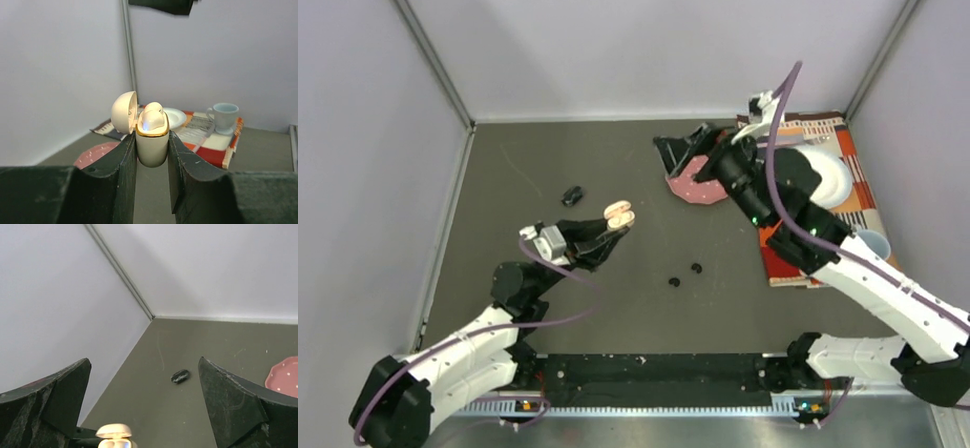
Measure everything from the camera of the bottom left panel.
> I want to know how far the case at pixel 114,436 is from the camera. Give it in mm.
Close to 253 mm.
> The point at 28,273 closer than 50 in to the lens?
Yes
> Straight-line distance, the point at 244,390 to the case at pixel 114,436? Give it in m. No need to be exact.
Roughly 0.22 m.
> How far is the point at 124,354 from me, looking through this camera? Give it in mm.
Estimated at 938 mm.
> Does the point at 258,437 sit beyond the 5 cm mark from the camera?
Yes
